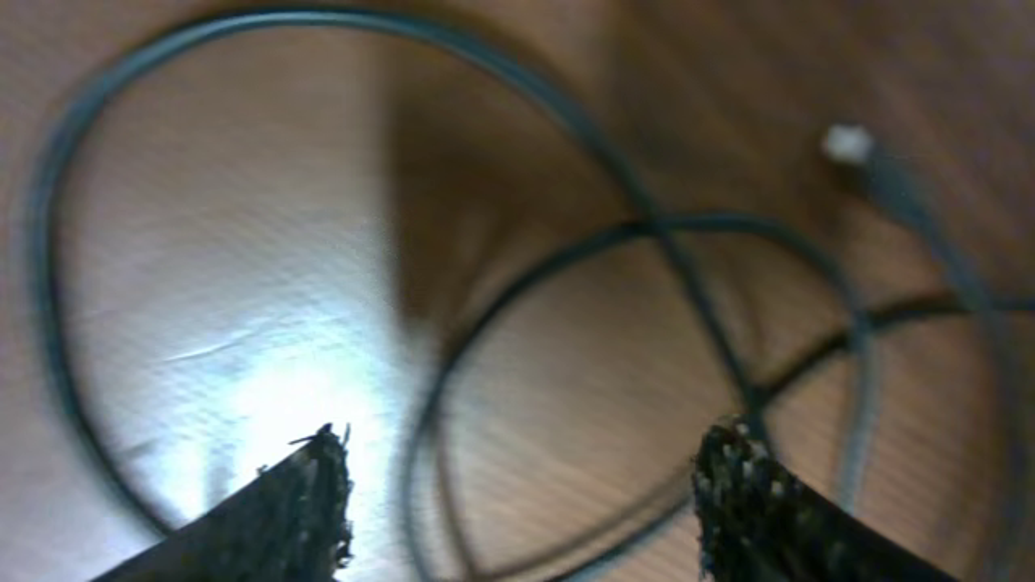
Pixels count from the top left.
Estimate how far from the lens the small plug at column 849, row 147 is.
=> 13.5 cm.
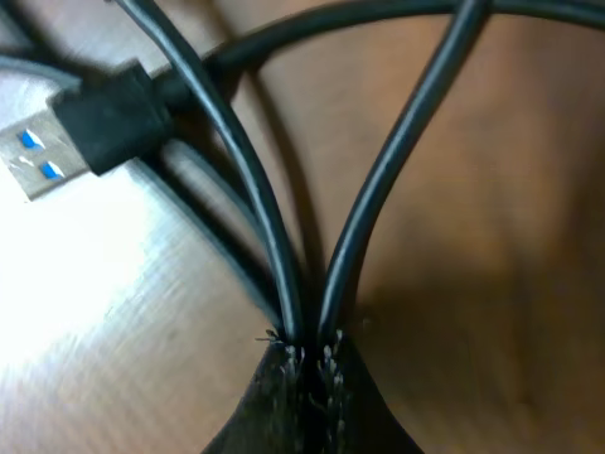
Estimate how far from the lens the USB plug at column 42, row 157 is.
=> 8.5 cm.
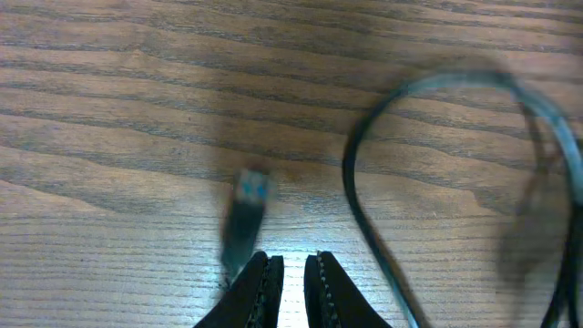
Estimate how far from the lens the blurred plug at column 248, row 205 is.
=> 13.2 cm.
